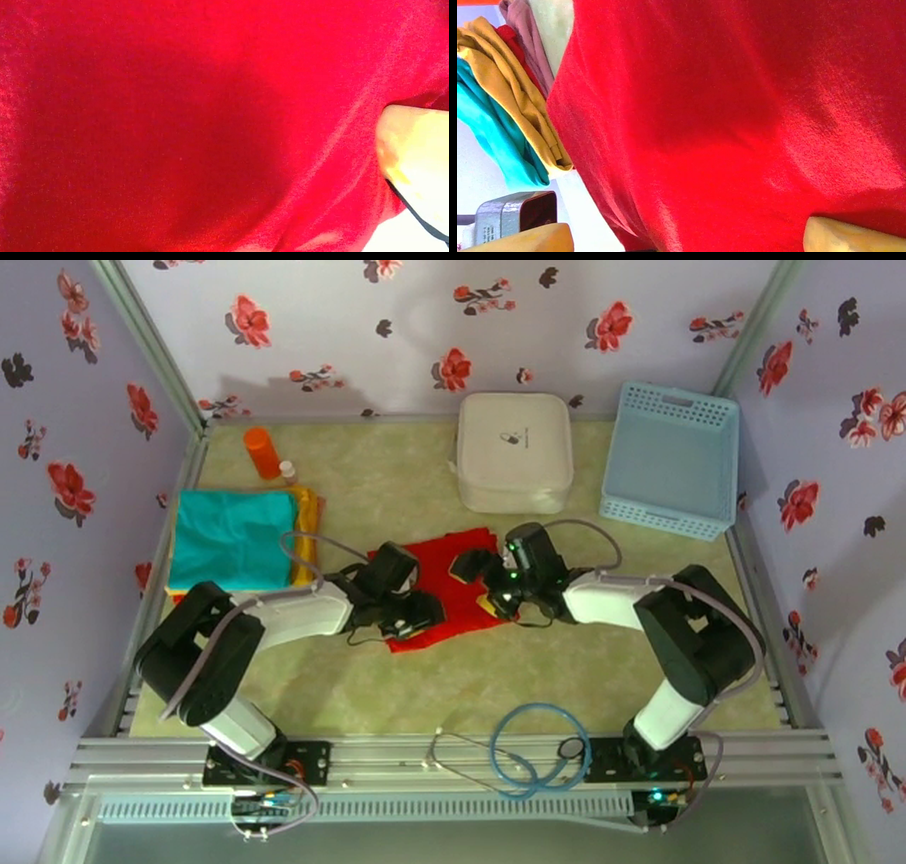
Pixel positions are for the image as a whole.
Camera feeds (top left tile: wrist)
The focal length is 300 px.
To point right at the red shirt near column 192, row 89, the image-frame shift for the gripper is up.
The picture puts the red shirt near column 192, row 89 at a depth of 7.7cm.
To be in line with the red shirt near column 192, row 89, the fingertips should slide 0.5cm left.
